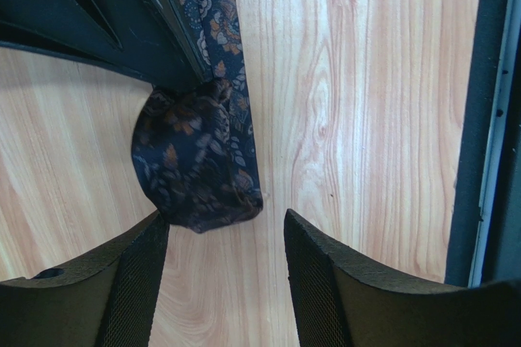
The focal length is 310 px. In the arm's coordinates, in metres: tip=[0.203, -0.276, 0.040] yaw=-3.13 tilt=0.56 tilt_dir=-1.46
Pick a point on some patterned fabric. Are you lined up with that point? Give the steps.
Patterned fabric: pixel (194, 141)
Spot straight below the gripper: (225, 216)
Error right in the image ≈ -0.011 m
Error up in the image ≈ 0.041 m
Image right, in the arm's axes = (cos(yaw), sin(yaw)) = (cos(-3.13), sin(-3.13)) = (-1.000, -0.012)
Image up, in the arm's axes = (-sin(yaw), cos(yaw)) = (0.012, -1.000)
Move = error right * image right + error up * image up = -0.011 * (-1.000, -0.012) + 0.041 * (0.012, -1.000) = (0.011, -0.041) m
Target = tip + move = (0.203, -0.276) + (0.011, -0.041) = (0.214, -0.317) m
Length of the move = sqrt(0.011^2 + (-0.041)^2) = 0.042 m
Lined up (within 0.02 m)? 0.042 >= 0.02, so no
